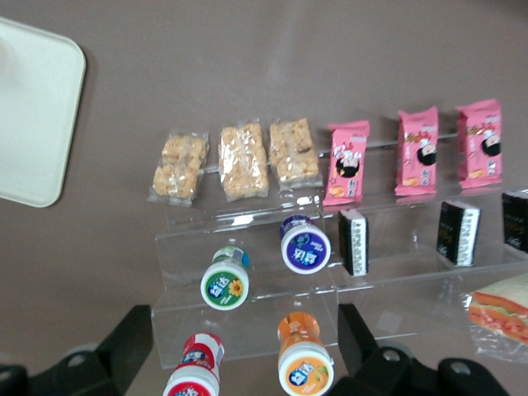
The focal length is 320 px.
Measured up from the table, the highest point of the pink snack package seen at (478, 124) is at 6.3 centimeters.
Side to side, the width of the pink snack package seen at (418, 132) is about 5.2 centimeters.
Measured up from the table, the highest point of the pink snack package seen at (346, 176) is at 6.6 centimeters.
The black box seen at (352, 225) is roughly 3.8 centimeters across.
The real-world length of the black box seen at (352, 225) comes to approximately 8.3 centimeters.
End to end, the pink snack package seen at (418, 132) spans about 11.7 centimeters.
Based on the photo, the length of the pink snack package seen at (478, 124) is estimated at 12.2 centimeters.
